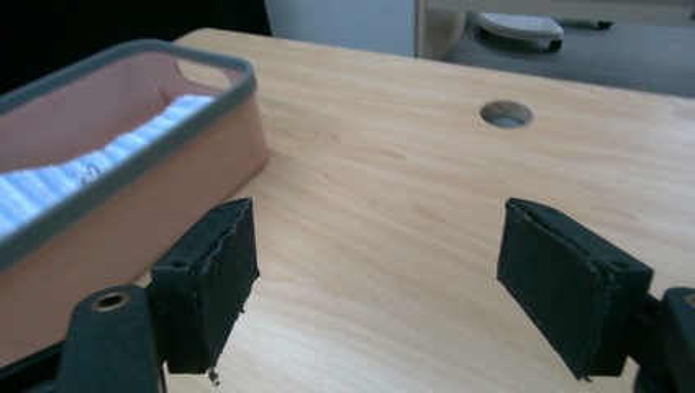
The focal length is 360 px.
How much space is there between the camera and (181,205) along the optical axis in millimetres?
266

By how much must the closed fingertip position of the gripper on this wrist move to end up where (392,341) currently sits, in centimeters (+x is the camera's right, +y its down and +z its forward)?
(1.8, 7.9, 9.6)

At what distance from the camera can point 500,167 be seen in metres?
0.300

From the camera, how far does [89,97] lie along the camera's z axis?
13.72 inches

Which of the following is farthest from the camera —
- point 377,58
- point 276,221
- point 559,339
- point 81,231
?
point 377,58

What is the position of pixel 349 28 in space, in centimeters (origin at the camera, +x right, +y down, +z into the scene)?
(1.3, -70.4, 149.2)

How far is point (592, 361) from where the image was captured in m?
0.066

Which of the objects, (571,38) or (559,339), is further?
(571,38)

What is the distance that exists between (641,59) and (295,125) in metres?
1.741

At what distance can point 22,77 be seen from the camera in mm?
1139

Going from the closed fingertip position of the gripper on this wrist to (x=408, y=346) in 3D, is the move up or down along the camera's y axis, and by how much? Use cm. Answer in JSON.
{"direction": "down", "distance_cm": 8.0}

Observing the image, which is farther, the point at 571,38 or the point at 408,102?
the point at 571,38

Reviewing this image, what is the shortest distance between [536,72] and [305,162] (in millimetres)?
1502

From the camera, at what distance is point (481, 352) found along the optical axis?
19.9 centimetres

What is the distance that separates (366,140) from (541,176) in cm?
15.6

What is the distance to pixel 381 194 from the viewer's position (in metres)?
0.294

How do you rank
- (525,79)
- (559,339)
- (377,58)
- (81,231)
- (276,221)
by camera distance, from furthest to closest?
(377,58) > (525,79) > (276,221) > (81,231) > (559,339)

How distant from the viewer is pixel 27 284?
19.3 centimetres

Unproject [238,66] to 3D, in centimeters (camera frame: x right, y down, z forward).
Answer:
(-9.2, -11.0, 30.2)

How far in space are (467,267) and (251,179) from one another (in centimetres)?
20.0

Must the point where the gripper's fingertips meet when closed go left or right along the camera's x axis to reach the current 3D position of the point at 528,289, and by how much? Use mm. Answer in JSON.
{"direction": "right", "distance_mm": 34}

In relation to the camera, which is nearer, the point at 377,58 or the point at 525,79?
the point at 525,79

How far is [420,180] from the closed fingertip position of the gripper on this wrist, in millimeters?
196

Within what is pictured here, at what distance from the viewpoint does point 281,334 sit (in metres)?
0.219

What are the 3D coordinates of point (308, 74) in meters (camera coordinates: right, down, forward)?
(-0.049, -0.157, 0.460)

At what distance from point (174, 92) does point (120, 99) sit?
0.176 feet

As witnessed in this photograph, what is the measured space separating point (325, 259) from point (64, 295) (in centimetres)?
16.2
